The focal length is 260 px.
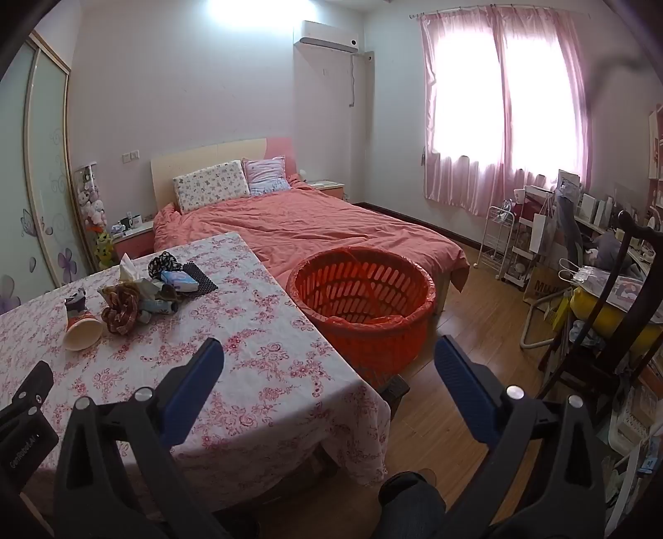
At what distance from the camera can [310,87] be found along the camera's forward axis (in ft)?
7.851

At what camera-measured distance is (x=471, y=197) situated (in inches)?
85.22

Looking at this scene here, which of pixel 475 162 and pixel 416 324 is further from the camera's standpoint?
pixel 475 162

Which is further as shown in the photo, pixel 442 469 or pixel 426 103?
pixel 426 103

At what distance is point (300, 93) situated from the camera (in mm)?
2366

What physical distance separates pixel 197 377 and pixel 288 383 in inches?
8.28

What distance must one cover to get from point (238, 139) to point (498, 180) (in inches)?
100.37

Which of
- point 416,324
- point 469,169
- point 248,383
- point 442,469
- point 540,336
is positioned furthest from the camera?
point 469,169

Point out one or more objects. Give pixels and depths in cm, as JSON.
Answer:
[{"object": "floral table", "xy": [265, 373], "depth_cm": 27.9}]

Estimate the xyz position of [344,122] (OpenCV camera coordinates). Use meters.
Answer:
(0.197, -1.893, 2.858)

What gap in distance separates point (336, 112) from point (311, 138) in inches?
20.24

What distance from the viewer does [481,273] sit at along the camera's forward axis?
191.9 cm

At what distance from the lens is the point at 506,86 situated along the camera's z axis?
1.363 metres

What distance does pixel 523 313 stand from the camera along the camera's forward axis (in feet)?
4.619

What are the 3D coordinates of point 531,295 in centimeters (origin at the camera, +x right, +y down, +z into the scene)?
(153.3, 18.8, 148.0)

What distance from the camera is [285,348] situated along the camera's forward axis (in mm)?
318

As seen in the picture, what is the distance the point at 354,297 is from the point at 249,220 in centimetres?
124.4

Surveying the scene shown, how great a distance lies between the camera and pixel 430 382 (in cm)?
104.2
